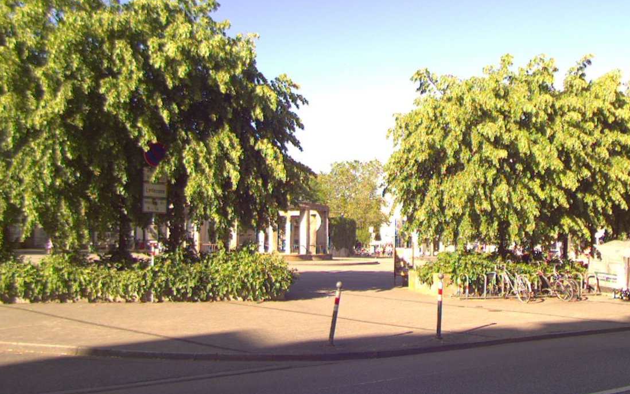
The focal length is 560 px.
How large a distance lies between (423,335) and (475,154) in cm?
749

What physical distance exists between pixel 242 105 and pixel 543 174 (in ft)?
28.4

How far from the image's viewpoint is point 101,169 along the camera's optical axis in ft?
42.9

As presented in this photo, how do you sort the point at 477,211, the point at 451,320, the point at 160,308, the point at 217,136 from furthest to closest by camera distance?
1. the point at 477,211
2. the point at 217,136
3. the point at 160,308
4. the point at 451,320

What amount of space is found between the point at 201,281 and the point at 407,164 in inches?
266

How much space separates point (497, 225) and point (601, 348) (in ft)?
27.8

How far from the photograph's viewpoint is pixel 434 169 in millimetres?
18429

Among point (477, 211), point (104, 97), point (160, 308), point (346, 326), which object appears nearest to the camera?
point (346, 326)

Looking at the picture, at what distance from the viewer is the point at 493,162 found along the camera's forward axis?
1545 centimetres

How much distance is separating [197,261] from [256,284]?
1.72 metres

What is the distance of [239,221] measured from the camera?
1428 centimetres

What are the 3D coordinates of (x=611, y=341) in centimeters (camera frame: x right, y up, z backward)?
(483, -224, -871)

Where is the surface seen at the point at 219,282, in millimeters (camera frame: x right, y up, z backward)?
(-2305, -2011, -13986)

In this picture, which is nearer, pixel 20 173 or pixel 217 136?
pixel 20 173

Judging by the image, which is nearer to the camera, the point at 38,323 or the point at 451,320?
the point at 38,323

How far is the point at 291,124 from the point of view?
1590 cm

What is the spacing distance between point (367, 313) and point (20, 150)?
793 centimetres

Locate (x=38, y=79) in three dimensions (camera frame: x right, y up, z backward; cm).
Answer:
(-541, 219, -1180)

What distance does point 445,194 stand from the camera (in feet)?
51.9

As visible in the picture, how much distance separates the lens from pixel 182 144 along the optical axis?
13.5 metres

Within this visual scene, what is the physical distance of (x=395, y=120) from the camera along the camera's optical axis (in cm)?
1726

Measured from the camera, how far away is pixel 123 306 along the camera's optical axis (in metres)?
12.5

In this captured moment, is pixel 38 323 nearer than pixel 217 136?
Yes
